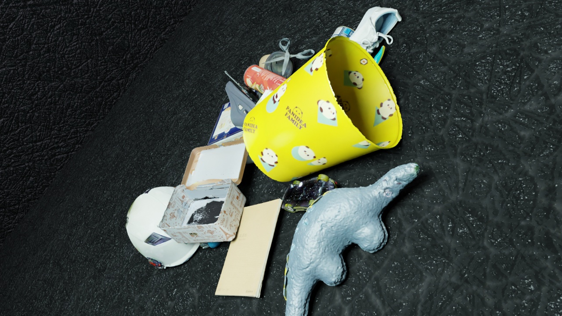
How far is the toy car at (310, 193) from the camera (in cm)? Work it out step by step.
Edge pixels: (282, 208), (326, 175)
Actual size across the line of sight ≈ 11.6 cm
Apparent size = sqrt((326 - 282)^2 + (208 - 175)^2) = 55 px
Focal length ≈ 400 px
Depth = focal length * actual size / apparent size = 400 * 11.6 / 55 = 84.4 cm
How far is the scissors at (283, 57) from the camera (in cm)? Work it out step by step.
Edge pixels: (259, 64), (314, 52)
Actual size across the line of sight ≈ 16.4 cm
Apparent size = sqrt((314 - 259)^2 + (64 - 52)^2) = 56 px
Depth = focal length * actual size / apparent size = 400 * 16.4 / 56 = 117.1 cm
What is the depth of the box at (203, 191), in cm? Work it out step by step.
Edge pixels: (207, 145), (207, 243)
Actual size across the line of sight ≈ 24.3 cm
Apparent size = 243 - 145 = 98 px
Depth = focal length * actual size / apparent size = 400 * 24.3 / 98 = 99.2 cm
